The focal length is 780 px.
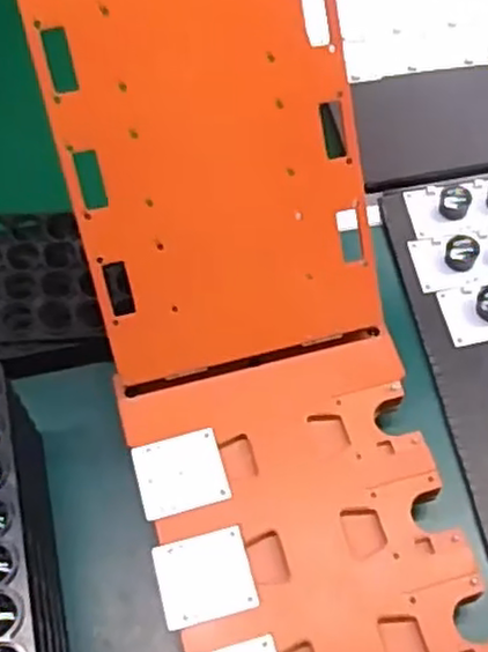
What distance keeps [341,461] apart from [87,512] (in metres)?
0.154

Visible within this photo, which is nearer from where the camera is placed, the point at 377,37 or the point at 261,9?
the point at 261,9

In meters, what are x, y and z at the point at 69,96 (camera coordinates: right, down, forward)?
(-0.088, -0.116, 0.409)

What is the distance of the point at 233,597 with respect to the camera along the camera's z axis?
39.8cm

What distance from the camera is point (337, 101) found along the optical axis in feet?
1.421

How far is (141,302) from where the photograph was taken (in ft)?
1.450

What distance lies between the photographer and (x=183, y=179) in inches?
16.90

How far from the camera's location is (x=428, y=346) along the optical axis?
1.665 feet

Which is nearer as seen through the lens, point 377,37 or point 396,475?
point 396,475

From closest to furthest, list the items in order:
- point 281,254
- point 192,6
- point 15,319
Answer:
point 192,6
point 281,254
point 15,319

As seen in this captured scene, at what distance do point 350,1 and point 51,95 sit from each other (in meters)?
0.350

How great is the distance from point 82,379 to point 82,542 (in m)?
0.107

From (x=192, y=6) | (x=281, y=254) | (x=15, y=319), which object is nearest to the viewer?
(x=192, y=6)

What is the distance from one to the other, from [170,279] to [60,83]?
0.114 metres

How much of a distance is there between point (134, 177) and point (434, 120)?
291mm

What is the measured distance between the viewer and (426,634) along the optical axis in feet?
1.267

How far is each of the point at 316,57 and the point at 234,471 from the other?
23.0cm

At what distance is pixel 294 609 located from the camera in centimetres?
39.4

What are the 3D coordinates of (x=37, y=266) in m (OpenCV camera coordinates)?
(-0.134, -0.038, 0.516)

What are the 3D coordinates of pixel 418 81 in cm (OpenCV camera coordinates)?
(13.8, -19.3, 62.6)

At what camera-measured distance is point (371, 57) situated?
634mm

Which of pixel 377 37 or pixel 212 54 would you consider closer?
pixel 212 54

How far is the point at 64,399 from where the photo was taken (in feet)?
1.622
